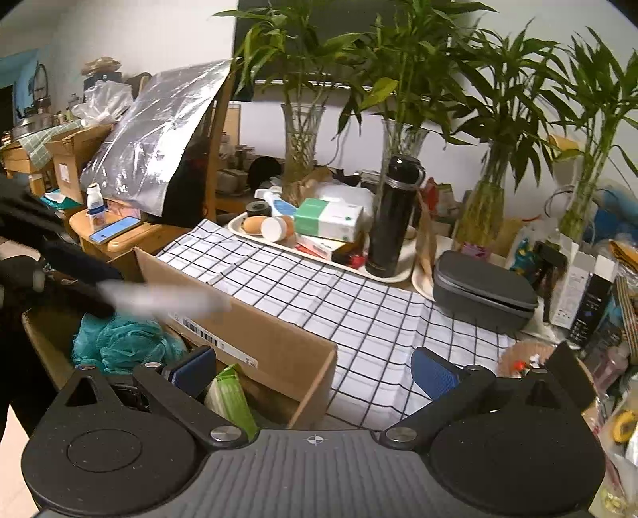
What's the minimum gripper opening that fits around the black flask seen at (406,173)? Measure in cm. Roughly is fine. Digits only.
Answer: 6
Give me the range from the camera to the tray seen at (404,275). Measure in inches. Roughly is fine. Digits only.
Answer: 23
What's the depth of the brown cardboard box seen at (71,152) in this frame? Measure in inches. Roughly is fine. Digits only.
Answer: 29
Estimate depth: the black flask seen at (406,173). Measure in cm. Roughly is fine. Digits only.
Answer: 48
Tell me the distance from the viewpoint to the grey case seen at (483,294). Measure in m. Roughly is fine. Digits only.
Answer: 0.45
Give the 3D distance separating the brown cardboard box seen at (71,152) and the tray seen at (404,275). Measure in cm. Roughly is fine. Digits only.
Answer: 116
